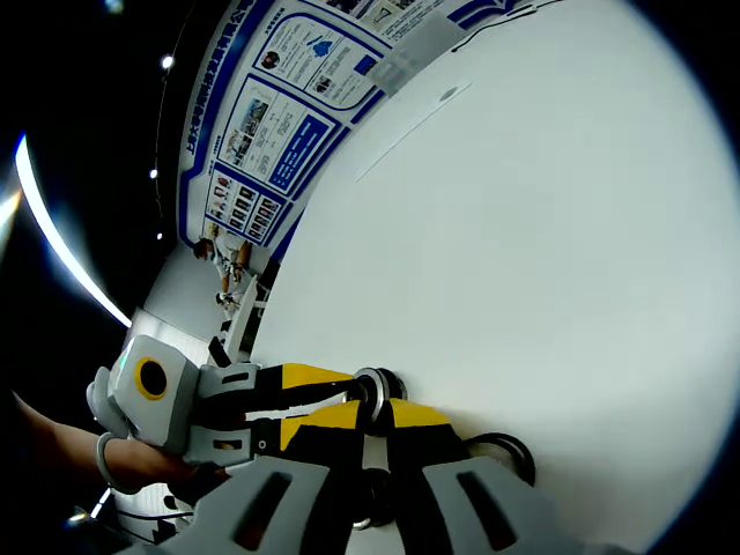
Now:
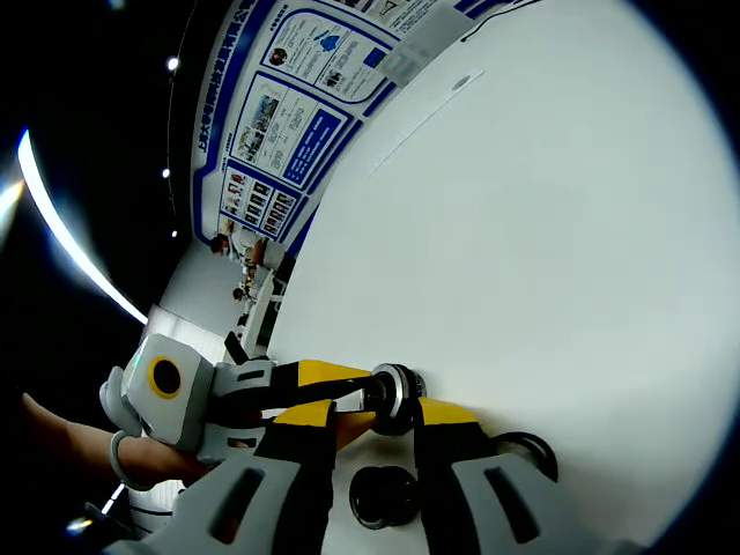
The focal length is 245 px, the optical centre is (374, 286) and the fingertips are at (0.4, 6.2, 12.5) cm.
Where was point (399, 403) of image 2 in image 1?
[380, 405]
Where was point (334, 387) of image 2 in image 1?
[317, 390]
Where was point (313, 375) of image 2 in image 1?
[297, 378]
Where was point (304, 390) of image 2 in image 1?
[288, 392]
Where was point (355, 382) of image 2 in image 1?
[338, 385]
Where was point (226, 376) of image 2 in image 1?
[210, 378]
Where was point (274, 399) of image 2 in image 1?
[259, 401]
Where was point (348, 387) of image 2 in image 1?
[331, 390]
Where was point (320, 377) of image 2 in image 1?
[304, 380]
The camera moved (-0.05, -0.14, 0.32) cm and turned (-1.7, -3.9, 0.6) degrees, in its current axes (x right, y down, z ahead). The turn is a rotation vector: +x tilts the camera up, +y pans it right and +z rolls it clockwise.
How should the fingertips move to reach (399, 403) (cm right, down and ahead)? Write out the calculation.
In image 1: (380, 405)
Lens distortion: small
Corrected for the turn = (380, 405) rotated by (1.7, 3.9, -0.6) degrees = (398, 396)
Disparity in y = 396 − 403 = -7 px, too small to triangulate
Depth ≈ 12.0 cm
Right of the camera ≈ 1.3 cm
Down from the camera ≈ 6.2 cm
Offset = (right, down, depth) − fingertips = (1.3, 6.2, 12.0) − (0.4, 6.2, 12.5) = (0.9, 0.0, -0.5) cm
Would the fingertips close on that exact spot? yes
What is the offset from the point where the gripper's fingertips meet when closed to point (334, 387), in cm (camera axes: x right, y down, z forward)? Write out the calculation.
In image 1: (317, 390)
Lens distortion: small
Corrected for the turn = (317, 390) rotated by (1.7, 3.9, -0.6) degrees = (336, 381)
Disparity in y = 381 − 387 = -6 px, too small to triangulate
Depth ≈ 14.1 cm
Right of the camera ≈ -2.5 cm
Down from the camera ≈ 6.3 cm
Offset = (right, down, depth) − fingertips = (-2.5, 6.3, 14.1) − (0.4, 6.2, 12.5) = (-2.9, 0.1, 1.6) cm
Would the fingertips close on that exact spot? no
